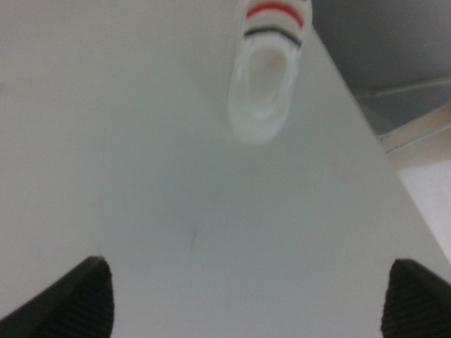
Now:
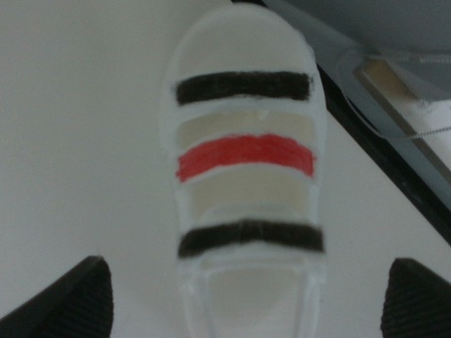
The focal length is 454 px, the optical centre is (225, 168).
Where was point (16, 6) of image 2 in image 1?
out of view
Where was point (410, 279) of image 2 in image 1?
on the gripper
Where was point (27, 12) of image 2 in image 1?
out of view
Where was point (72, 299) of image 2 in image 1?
on the gripper
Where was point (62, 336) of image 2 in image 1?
on the gripper
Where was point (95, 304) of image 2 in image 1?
on the gripper
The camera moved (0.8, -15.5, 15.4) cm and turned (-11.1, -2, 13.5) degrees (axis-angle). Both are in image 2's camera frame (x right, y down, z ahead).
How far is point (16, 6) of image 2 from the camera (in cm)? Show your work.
Same point in image 1: out of view, so can't triangulate
Estimated depth ≈ 18.4 cm
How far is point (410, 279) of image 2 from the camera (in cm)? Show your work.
Same point in image 1: it moves with the camera, so can't triangulate
Estimated depth ≈ 10.4 cm
